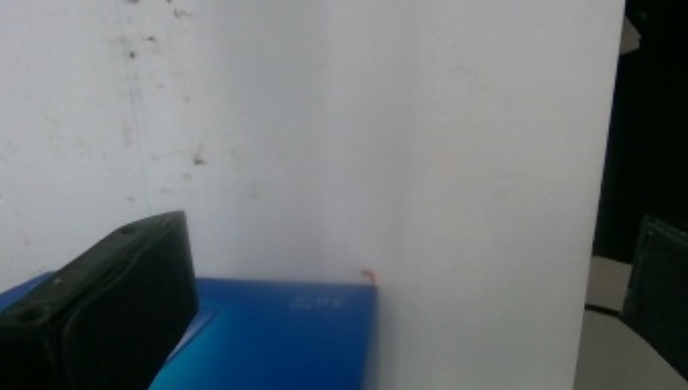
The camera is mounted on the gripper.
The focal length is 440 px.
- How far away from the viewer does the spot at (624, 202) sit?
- 380 mm
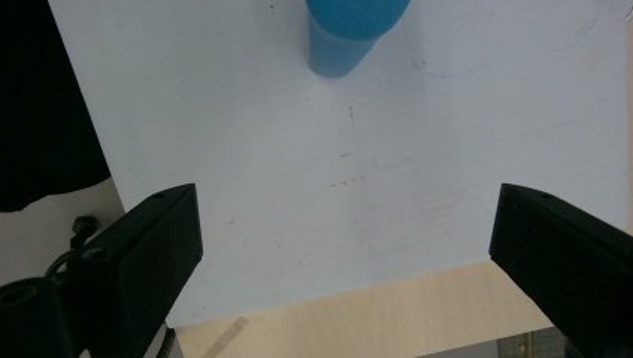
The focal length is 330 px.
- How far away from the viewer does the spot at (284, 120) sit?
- 306 mm
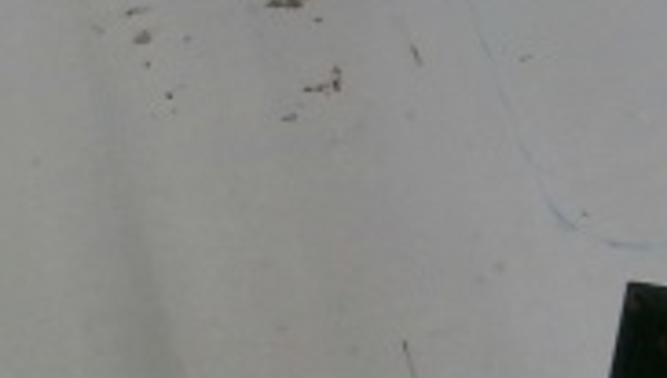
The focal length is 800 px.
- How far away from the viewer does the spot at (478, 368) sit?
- 270 mm
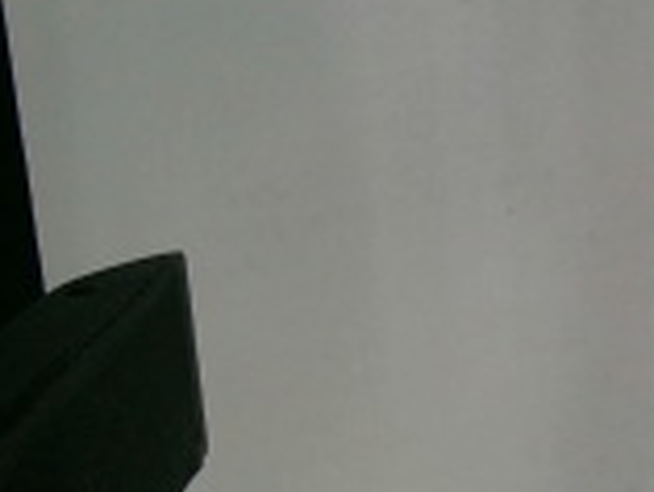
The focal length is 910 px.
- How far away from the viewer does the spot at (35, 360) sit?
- 80 mm
